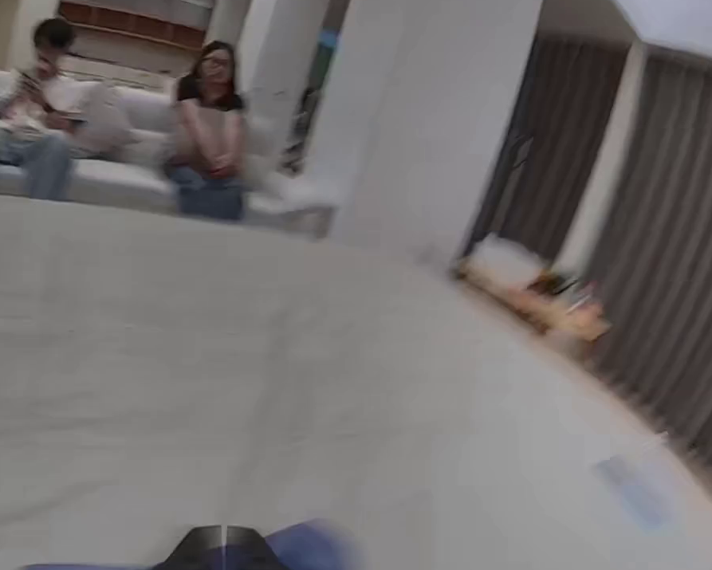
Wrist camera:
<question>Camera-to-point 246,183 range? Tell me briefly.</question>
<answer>It's 98.3 inches away.</answer>
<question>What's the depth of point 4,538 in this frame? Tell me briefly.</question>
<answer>Looks like 8.1 inches.</answer>
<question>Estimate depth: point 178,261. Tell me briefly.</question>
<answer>The depth is 31.0 inches.</answer>
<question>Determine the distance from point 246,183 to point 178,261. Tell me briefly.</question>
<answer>It's about 71.4 inches.</answer>
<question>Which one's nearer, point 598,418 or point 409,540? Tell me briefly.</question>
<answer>point 409,540</answer>
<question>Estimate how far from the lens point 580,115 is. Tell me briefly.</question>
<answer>Its depth is about 131.2 inches.</answer>
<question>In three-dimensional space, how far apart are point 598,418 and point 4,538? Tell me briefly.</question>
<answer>39.7 inches</answer>
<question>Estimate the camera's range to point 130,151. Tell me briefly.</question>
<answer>The depth is 81.8 inches.</answer>
